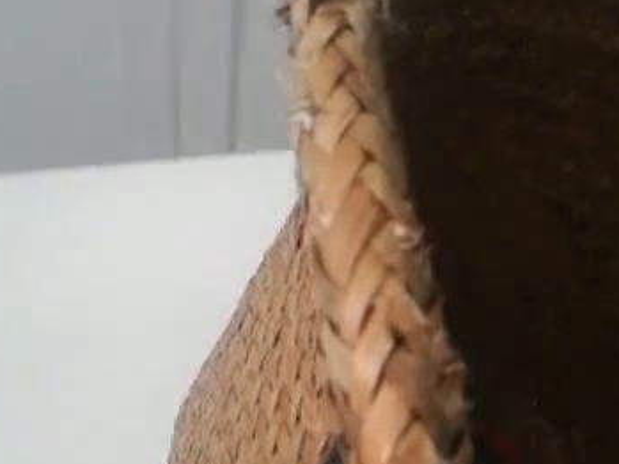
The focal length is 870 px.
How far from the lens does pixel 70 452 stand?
45.2cm

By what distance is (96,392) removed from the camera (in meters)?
0.49

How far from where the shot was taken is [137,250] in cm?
60.7

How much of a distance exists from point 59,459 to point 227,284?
0.17m

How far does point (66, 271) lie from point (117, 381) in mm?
113

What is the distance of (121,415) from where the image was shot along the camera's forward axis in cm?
47.4

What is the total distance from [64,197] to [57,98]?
3.86 inches

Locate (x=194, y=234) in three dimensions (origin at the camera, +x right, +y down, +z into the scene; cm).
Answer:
(-8.1, 0.2, 62.7)

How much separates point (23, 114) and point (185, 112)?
122 mm

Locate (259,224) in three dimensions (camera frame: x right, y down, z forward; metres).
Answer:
(-0.036, -0.006, 0.644)

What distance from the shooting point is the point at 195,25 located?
27.63 inches

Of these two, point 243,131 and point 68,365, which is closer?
point 68,365

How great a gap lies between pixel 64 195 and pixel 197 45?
159 millimetres

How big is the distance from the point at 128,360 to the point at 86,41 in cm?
29.1

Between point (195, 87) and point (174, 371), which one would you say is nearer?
point (174, 371)

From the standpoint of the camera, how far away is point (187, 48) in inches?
27.94

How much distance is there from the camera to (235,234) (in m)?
0.63

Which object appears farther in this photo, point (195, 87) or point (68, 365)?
point (195, 87)

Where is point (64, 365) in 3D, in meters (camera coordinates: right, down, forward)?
(-0.136, 0.076, 0.506)

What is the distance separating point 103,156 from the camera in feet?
2.45

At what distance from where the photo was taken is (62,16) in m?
0.68
